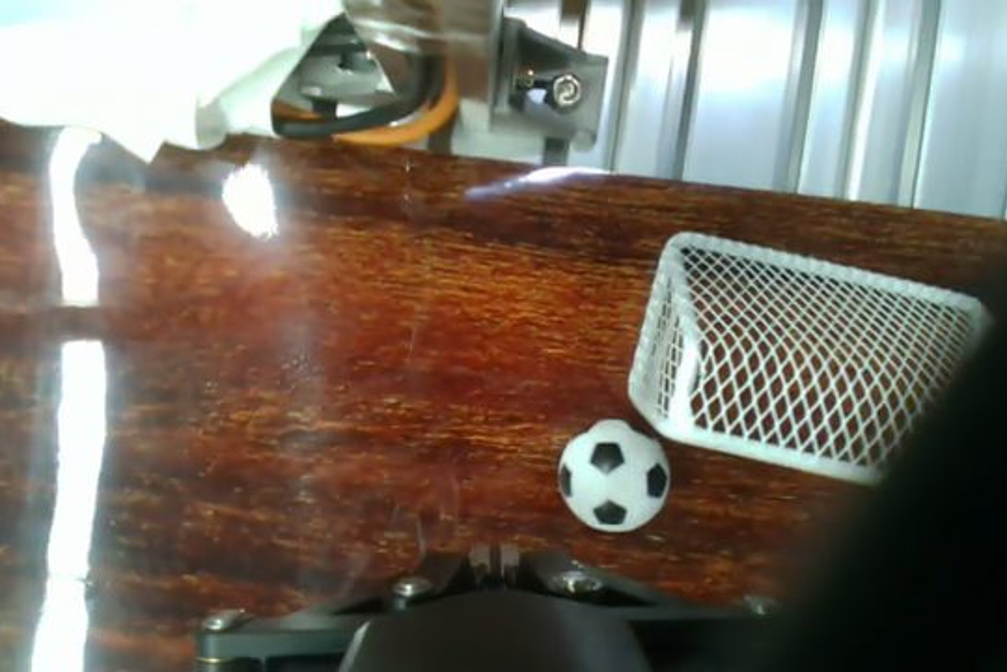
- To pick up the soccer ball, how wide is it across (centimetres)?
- 3.4cm
